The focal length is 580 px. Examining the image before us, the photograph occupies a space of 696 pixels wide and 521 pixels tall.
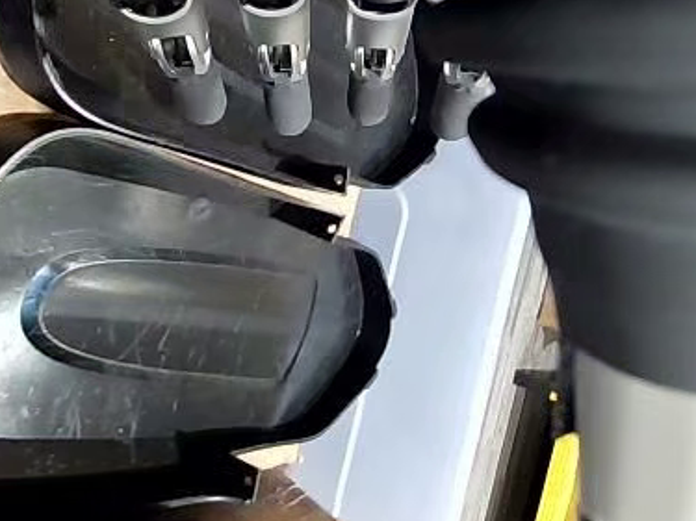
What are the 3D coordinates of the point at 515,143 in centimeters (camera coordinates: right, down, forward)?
(1.8, -1.3, 6.4)

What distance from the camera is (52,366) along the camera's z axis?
25.0 centimetres

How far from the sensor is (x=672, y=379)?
2.46 inches

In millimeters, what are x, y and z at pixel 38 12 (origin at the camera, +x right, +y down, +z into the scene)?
(-108, -86, 194)

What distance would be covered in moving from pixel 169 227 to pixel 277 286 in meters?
0.080

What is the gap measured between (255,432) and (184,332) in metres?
0.088

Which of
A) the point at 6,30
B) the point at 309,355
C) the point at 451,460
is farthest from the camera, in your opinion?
the point at 451,460

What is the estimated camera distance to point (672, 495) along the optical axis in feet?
0.226

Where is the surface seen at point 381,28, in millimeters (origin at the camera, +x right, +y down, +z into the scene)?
(8, -59, 147)

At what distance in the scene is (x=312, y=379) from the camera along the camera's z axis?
0.370 metres

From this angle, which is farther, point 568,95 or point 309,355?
point 309,355

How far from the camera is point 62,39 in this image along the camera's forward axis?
0.209 m

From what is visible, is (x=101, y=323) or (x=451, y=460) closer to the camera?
(x=101, y=323)

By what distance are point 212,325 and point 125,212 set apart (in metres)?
0.082

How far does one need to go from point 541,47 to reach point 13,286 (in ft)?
0.766

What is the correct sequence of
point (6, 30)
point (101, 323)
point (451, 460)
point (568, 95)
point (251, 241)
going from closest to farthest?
1. point (568, 95)
2. point (6, 30)
3. point (101, 323)
4. point (251, 241)
5. point (451, 460)

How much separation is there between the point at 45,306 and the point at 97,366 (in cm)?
4.0

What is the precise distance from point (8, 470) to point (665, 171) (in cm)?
27.7

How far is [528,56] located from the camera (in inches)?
2.17

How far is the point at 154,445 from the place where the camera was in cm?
30.0

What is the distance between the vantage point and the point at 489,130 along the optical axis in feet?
0.223

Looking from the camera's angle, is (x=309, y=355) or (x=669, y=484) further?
(x=309, y=355)

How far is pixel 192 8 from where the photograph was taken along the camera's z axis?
133mm
